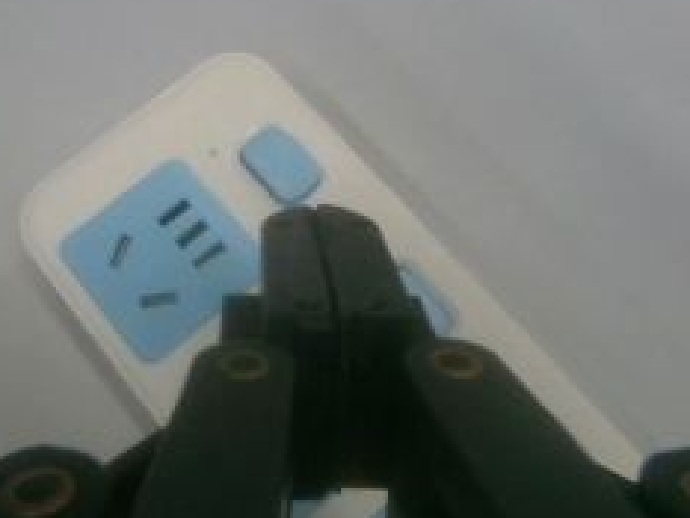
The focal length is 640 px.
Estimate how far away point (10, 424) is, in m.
0.155
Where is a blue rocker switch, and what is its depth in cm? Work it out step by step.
Position in the image: (282, 167)
Edge pixels: (254, 137), (311, 194)
Apparent size = sqrt((311 - 254)^2 + (194 - 137)^2) = 81 px
True size: about 1.8 cm
Distance from the camera = focal length * true size / apparent size = 640 * 1.8 / 81 = 14.2 cm
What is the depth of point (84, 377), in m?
0.159
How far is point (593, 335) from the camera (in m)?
0.164
